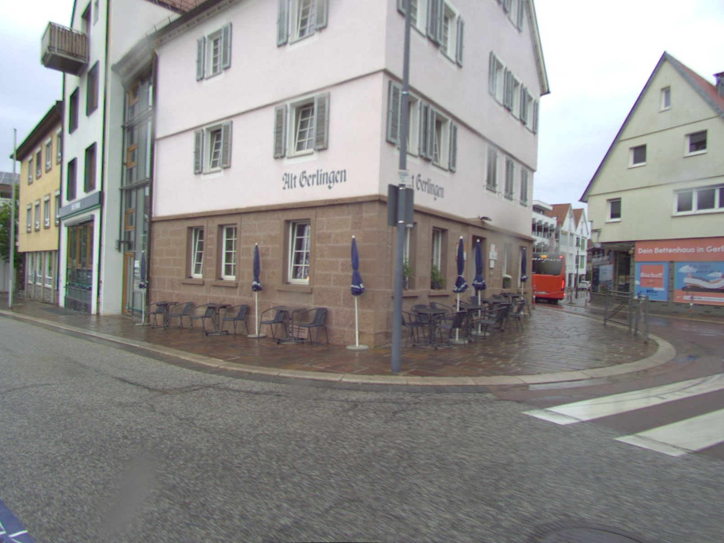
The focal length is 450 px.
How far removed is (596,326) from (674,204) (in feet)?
40.5

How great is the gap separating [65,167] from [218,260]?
15289 millimetres

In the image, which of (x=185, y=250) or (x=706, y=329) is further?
(x=706, y=329)

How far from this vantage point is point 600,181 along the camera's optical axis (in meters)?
24.4

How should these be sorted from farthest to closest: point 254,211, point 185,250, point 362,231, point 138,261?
1. point 138,261
2. point 185,250
3. point 254,211
4. point 362,231

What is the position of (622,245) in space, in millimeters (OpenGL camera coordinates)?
(13118, 1257, -23460)

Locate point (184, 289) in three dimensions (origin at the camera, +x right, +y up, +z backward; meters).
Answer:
(-5.09, -0.51, -12.71)

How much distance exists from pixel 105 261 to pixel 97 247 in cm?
109

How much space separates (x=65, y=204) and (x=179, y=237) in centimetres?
1257

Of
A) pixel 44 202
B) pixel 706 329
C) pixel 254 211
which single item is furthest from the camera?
pixel 44 202

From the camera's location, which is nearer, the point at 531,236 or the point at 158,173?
the point at 158,173

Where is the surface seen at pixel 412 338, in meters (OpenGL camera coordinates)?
(1.08, -1.41, -9.83)

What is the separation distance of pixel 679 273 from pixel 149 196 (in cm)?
2255

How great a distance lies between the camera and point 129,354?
1551cm

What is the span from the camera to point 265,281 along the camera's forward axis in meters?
10.7

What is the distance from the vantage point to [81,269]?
61.0ft

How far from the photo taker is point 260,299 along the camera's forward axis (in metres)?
10.7

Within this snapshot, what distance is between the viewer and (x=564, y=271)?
27.0 metres

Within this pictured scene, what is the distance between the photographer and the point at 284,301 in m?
10.2

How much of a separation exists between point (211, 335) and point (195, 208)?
3822 mm

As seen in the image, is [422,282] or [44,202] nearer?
[422,282]

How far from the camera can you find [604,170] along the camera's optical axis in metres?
24.2

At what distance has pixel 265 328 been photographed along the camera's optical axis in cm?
1057
